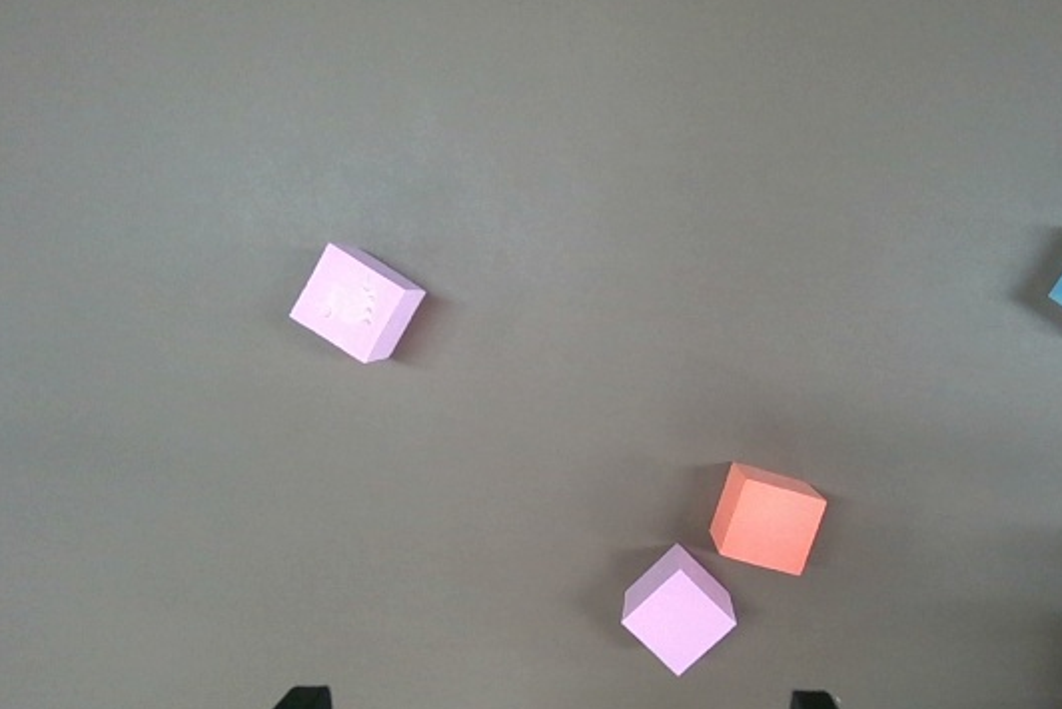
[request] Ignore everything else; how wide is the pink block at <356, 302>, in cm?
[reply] Just about 7.2 centimeters.
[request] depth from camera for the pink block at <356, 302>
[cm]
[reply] Depth: 53.7 centimeters.
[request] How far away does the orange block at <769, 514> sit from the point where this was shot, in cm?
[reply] I'd estimate 55.5 centimeters.
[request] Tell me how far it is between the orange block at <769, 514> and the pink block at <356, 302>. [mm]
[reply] Best guess: 327 millimeters.
